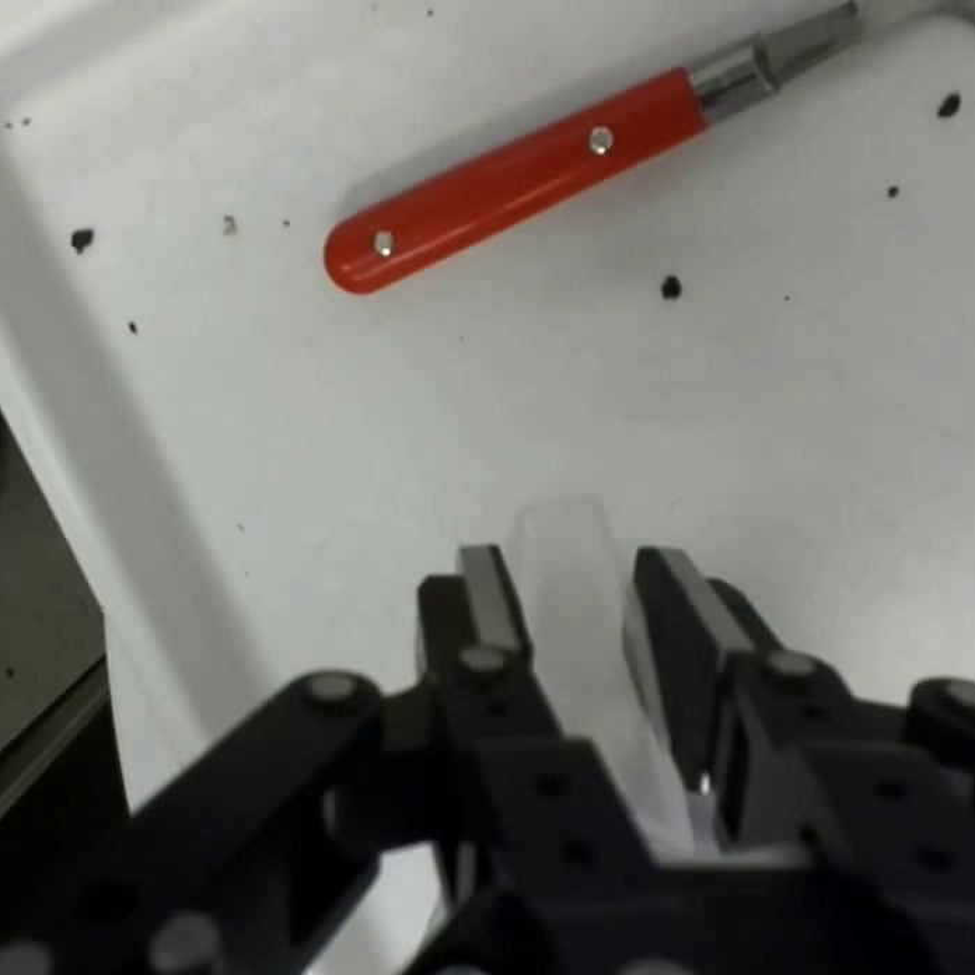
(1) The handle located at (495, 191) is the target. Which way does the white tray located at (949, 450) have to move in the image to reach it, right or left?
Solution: left
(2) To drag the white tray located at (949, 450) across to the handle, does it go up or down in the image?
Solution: up
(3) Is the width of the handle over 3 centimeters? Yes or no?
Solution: no
